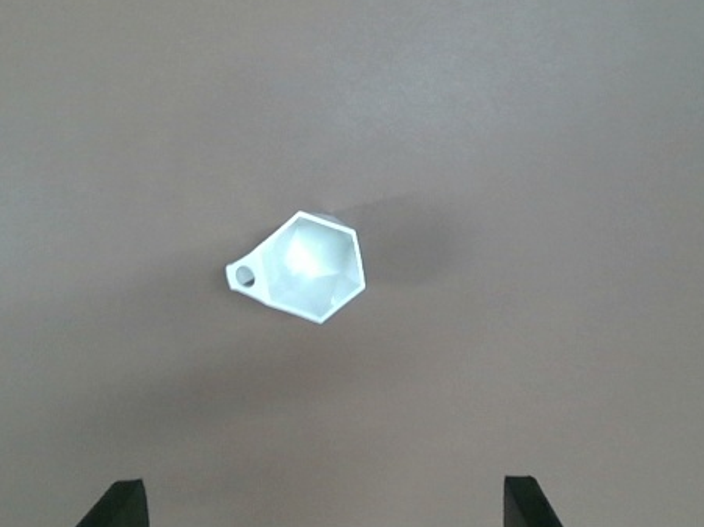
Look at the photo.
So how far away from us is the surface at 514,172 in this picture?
The surface at 514,172 sits about 0.530 m away.
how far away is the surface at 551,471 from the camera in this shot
Maybe 0.575 m.
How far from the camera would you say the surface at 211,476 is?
It's 0.587 m away.
